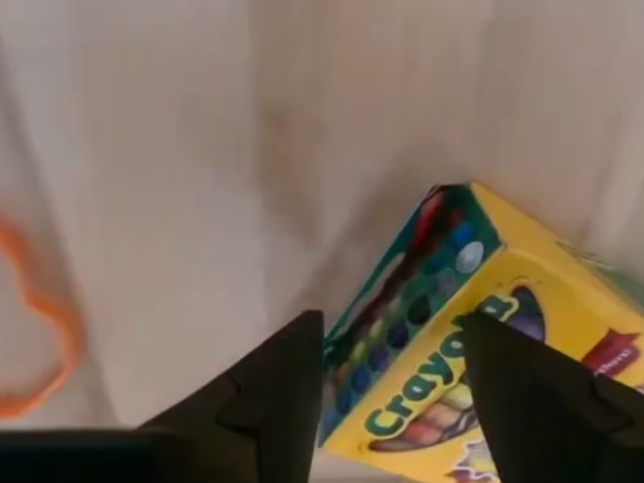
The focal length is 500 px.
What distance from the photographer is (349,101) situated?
102 millimetres

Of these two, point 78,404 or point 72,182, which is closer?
point 72,182

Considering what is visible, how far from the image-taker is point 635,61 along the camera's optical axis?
0.10m

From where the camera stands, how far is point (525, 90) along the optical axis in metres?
0.10

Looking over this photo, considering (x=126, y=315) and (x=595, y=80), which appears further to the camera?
(x=126, y=315)

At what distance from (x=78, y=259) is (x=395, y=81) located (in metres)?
0.08

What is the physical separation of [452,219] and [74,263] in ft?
0.29

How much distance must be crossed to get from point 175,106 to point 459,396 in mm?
89

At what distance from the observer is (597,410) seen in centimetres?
6.0

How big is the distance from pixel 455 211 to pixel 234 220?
5.0cm

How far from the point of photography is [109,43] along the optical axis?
94 mm

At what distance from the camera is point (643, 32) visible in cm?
9.7

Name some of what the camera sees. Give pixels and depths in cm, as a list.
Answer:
- yellow-and-green crayon box (562, 304): 10.0 cm

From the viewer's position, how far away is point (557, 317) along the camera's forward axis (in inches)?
4.01

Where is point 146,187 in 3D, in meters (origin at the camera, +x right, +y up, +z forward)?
(-0.038, 0.012, 0.110)

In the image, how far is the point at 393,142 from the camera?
0.11 meters

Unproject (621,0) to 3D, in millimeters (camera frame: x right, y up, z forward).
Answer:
(59, 47, 93)

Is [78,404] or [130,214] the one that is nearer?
[130,214]
